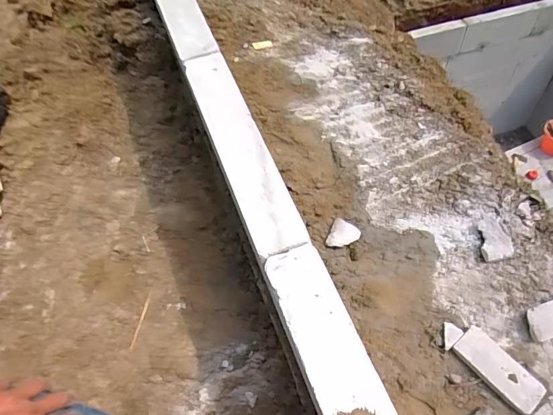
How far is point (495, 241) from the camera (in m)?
0.963
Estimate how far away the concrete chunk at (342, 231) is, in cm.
98.0
